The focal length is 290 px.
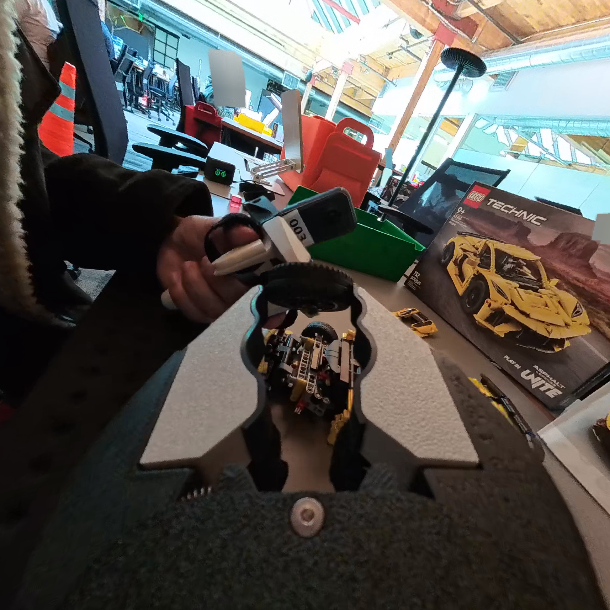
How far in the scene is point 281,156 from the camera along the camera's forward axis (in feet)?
5.119

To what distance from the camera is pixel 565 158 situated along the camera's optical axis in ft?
13.458

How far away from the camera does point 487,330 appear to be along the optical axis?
52.9cm

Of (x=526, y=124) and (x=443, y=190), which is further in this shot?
(x=526, y=124)

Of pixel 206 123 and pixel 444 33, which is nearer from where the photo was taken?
pixel 206 123

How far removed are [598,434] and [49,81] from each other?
631 mm

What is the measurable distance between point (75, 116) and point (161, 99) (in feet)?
9.642

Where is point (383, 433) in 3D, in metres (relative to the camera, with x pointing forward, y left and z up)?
(0.065, -0.019, -0.031)

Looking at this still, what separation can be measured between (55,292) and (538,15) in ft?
21.384

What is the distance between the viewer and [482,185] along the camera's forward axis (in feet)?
1.946

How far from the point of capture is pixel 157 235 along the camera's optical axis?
27.8cm

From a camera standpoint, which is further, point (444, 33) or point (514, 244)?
point (444, 33)

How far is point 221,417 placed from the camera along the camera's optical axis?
7.1 centimetres

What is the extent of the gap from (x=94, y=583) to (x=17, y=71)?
239 mm

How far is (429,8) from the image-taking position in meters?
4.389

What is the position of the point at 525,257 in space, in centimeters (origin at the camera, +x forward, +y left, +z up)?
(49.9, -38.7, 8.1)

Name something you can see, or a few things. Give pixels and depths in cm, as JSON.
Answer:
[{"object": "open booklet", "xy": [606, 458], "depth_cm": 30.0}, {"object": "yellow car", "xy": [518, 292], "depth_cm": 49.8}, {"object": "green bin", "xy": [370, 247], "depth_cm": 63.9}]

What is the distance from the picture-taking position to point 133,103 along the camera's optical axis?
15.691 ft
